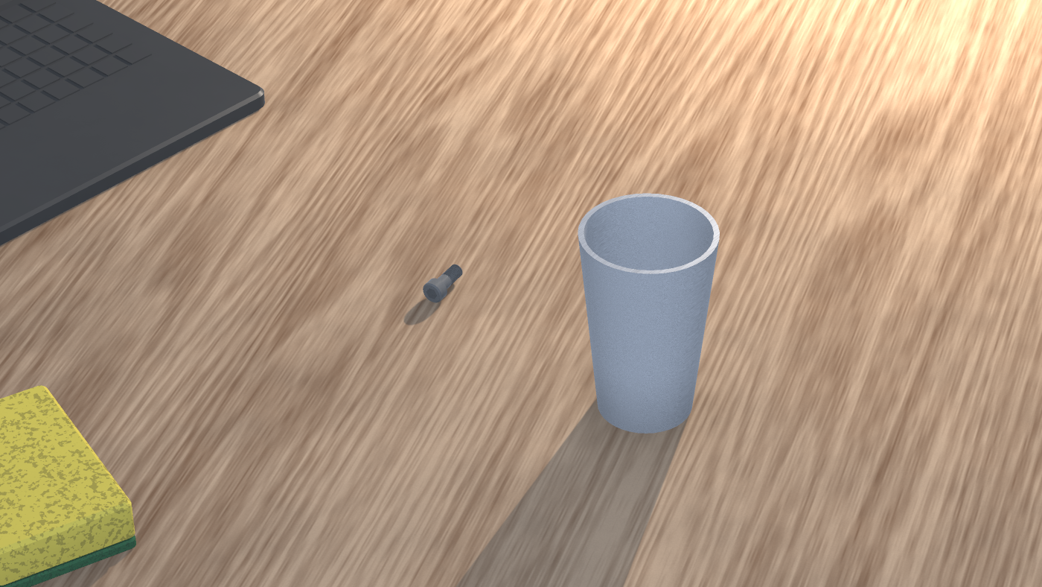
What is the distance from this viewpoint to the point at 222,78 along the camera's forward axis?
5.439 ft

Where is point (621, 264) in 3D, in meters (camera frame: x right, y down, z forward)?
(0.052, -0.015, 1.392)

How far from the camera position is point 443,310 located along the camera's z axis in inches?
58.31

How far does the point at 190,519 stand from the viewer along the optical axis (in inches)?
52.78

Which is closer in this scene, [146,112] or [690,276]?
[690,276]

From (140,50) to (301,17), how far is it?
0.375 ft

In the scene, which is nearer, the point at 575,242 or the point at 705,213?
the point at 705,213

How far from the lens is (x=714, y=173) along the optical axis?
1589 mm

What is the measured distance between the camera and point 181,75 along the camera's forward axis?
1661 mm

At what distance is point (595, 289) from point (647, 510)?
113 mm

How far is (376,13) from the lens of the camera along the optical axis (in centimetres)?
174.4

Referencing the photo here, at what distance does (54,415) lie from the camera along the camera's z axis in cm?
136.2

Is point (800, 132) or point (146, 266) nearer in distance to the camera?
point (146, 266)

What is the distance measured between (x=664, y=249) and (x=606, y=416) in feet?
0.301

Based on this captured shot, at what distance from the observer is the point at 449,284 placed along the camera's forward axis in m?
1.490

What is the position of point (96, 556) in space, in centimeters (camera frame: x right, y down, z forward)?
(-20.6, 12.8, 131.2)

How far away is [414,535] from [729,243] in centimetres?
30.3
